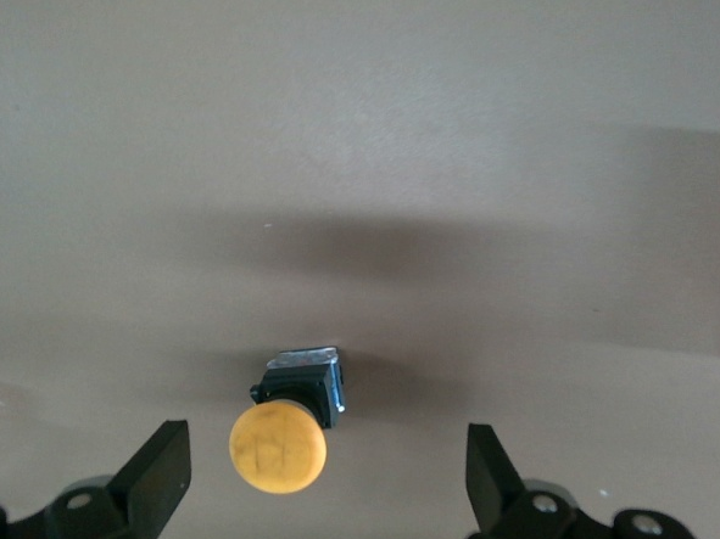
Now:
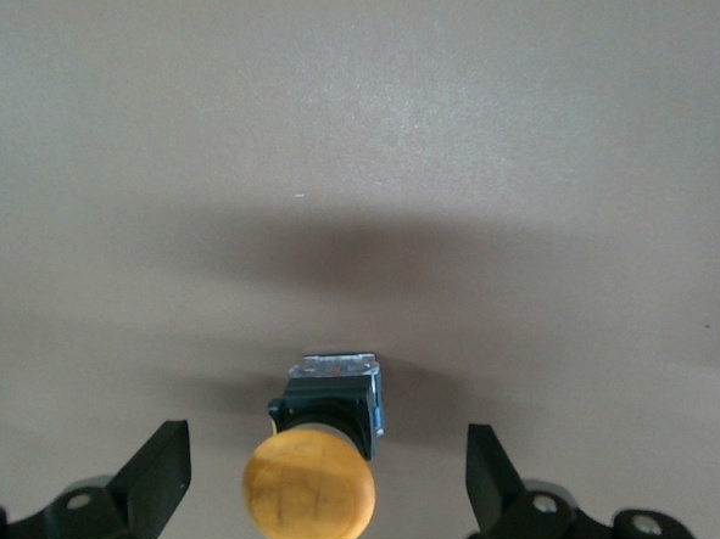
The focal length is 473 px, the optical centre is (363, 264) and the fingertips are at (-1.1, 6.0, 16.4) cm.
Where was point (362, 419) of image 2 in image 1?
[321, 396]
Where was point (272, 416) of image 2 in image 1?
[253, 397]
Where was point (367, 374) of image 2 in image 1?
[327, 362]
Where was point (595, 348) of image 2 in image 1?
[511, 332]
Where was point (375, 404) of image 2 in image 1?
[334, 386]
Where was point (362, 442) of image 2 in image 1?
[321, 414]
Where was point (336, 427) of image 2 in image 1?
[299, 402]
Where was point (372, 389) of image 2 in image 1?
[331, 374]
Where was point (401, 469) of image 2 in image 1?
[363, 439]
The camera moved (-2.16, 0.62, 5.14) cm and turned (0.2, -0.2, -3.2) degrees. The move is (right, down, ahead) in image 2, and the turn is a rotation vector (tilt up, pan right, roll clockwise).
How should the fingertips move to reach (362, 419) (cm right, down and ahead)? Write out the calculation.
In image 1: (321, 396)
Lens distortion: small
With the camera's turn undone = (321, 396) rotated by (-0.2, 0.2, 3.2) degrees = (315, 395)
Disparity in x = 315 − 362 = -47 px
Pixels from centre = 315 − 363 = -48 px
Depth = (focal length × move right − pixels from centre × move ahead) / disparity = (473 × (-2.16) − (-48) × 5.14) / (-47) = (-1021.68 − (-246.72)) / (-47) = -774.96 / (-47) = 16.5 cm
Right of the camera = (x − centre x) × depth / focal length = (362 − 363) × 16.5 / 473 = 0.0 cm
Down from the camera = (y − centre y) × depth / focal length = (419 − 264) × 16.5 / 473 = 5.4 cm
From the fingertips = (right, down, depth) − fingertips = (0.0, 5.4, 16.5) − (-1.1, 6.0, 16.4) = (1.1, -0.6, 0.1) cm
Between the fingers? yes
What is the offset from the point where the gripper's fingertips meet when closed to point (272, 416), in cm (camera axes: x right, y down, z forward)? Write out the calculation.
In image 1: (253, 397)
Lens distortion: small
With the camera's turn undone = (253, 397) rotated by (-0.2, 0.2, 3.2) degrees = (247, 392)
Disparity in x = 247 − 272 = -25 px
Pixels from centre = 247 − 363 = -116 px
Depth = (focal length × move right − pixels from centre × move ahead) / disparity = (473 × (-2.16) − (-116) × 5.14) / (-25) = (-1021.68 − (-596.24)) / (-25) = -425.44 / (-25) = 17.0 cm
Right of the camera = (x − centre x) × depth / focal length = (272 − 363) × 17.0 / 473 = -3.3 cm
Down from the camera = (y − centre y) × depth / focal length = (416 − 264) × 17.0 / 473 = 5.5 cm
From the fingertips = (right, down, depth) − fingertips = (-3.3, 5.5, 17.0) − (-1.1, 6.0, 16.4) = (-2.2, -0.5, 0.6) cm
Between the fingers? maybe
